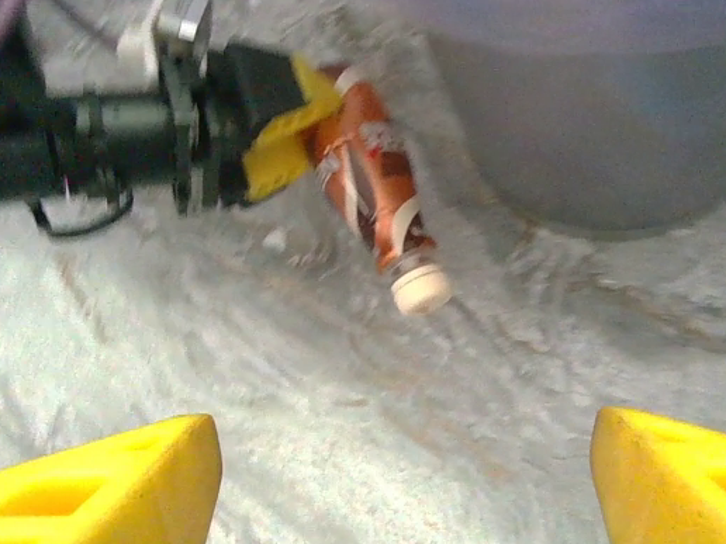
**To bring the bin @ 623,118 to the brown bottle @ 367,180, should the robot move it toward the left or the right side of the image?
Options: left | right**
left

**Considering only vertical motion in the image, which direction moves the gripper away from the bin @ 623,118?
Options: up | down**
down

